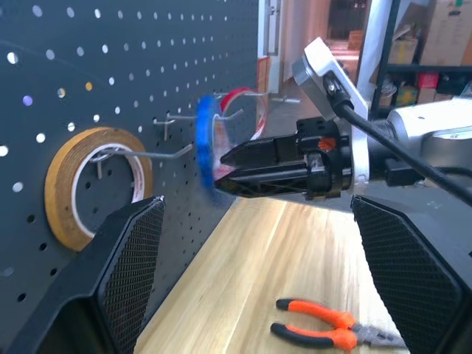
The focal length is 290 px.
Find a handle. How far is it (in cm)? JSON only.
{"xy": [341, 338], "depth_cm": 30.8}
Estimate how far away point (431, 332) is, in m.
0.065
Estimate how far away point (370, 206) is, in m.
0.093
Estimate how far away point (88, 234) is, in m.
0.207
